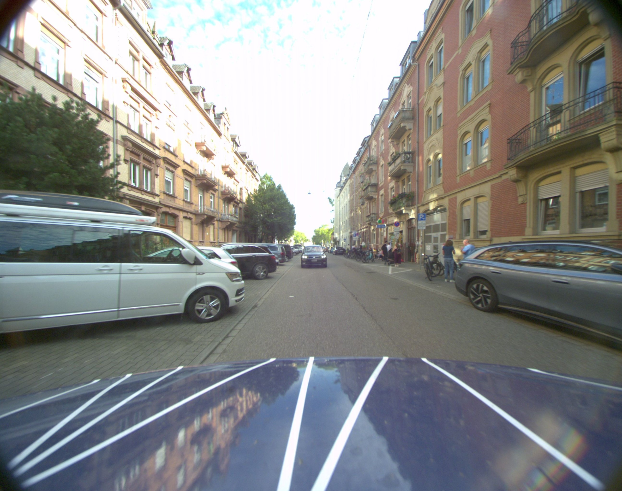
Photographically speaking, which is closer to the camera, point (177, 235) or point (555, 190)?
point (555, 190)

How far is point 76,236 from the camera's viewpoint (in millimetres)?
3419

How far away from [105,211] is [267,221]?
98.3ft

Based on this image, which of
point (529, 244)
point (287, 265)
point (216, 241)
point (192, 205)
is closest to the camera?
point (529, 244)

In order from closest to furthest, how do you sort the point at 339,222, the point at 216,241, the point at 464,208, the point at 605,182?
the point at 605,182
the point at 464,208
the point at 216,241
the point at 339,222

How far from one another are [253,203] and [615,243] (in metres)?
35.4

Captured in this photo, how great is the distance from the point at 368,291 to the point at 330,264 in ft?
37.5

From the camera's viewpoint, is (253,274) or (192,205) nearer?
(253,274)

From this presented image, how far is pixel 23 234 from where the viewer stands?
312 cm

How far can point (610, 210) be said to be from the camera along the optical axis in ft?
19.2

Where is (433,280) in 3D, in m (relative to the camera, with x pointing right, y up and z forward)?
(5.41, -1.45, 9.78)

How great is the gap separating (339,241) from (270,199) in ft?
119

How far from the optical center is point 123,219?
13.0ft

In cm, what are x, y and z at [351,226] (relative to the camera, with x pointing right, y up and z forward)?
(773, 426, 4326)

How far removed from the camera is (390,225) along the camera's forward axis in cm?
2215

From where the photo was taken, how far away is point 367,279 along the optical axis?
1069cm

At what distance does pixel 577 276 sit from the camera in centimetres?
368

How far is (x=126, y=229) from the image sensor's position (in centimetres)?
375

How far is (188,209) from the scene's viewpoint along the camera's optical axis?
69.0ft

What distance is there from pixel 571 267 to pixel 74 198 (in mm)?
12416

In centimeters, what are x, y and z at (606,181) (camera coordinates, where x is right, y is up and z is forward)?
(819, 185, 608)

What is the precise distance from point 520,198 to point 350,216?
35818 millimetres

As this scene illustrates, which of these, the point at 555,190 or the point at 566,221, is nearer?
the point at 566,221
